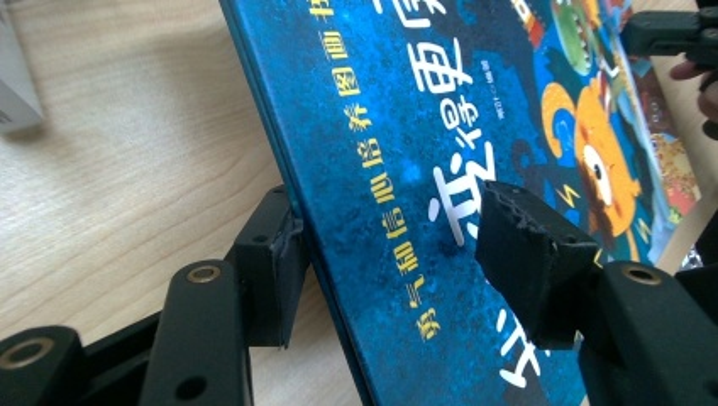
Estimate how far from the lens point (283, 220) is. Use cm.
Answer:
8.3 centimetres
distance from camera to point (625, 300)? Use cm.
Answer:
6.1 centimetres
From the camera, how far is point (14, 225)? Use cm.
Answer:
12.8 centimetres
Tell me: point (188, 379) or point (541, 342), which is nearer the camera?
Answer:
Point (188, 379)
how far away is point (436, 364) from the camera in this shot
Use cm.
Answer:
10.5 centimetres
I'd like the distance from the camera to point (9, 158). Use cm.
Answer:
12.9 centimetres
